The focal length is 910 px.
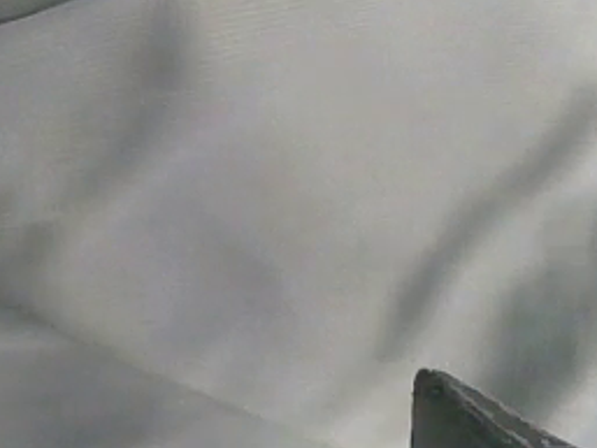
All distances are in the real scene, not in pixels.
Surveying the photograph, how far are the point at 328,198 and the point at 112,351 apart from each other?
0.190 ft

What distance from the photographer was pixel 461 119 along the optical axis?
211 mm

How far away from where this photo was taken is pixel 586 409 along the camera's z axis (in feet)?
0.92

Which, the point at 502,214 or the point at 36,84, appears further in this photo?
the point at 502,214

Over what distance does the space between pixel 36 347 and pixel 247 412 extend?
0.191 ft

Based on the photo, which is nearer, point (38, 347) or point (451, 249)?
point (38, 347)

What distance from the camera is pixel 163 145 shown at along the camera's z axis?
17.9 centimetres

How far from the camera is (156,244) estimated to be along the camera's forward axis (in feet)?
0.62

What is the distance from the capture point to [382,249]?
21.6cm

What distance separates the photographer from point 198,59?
0.17m

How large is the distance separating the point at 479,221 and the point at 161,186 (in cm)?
8.4

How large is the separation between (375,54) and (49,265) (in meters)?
0.08

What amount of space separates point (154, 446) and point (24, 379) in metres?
0.04

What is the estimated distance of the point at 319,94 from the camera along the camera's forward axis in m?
0.19

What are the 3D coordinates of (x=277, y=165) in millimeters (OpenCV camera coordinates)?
(-5, -12, 193)

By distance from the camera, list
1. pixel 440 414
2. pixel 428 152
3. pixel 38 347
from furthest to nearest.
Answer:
pixel 428 152
pixel 38 347
pixel 440 414

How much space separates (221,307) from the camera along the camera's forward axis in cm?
20.4

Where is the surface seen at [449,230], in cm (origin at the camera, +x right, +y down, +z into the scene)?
(3.5, 0.2, 22.4)

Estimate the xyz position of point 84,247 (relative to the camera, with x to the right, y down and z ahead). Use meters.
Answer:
(-0.044, 0.005, 0.182)

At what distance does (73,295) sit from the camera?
0.18 m

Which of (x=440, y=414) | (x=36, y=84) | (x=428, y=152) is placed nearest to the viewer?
(x=440, y=414)

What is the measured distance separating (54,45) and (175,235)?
48 mm

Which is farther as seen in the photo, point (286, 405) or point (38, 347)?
point (286, 405)
